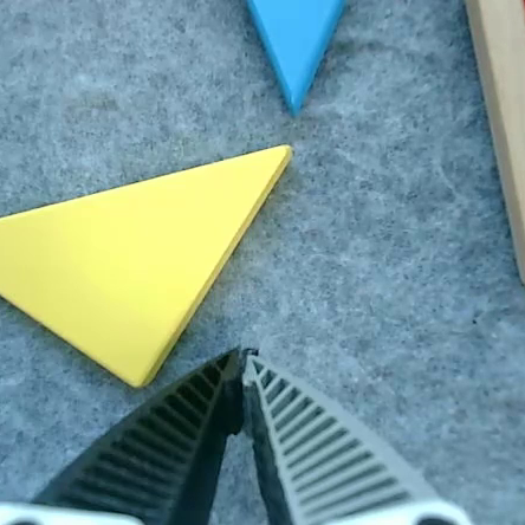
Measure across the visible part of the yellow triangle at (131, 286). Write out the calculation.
Actual size ≈ 4.5 cm
Edge pixels: (107, 191), (154, 374)
Size in the image = √((154 - 107)² + (374 - 191)²) = 189 px
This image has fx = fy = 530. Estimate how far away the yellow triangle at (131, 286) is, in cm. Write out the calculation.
Distance = focal length · actual size / size in the image = 530 · 4.5 / 189 = 12.6 cm
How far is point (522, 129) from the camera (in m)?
0.117
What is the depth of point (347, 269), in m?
0.127
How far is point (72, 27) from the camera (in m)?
0.138
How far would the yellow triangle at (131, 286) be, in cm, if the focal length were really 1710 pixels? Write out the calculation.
Distance = focal length · actual size / size in the image = 1710 · 4.5 / 189 = 40.7 cm
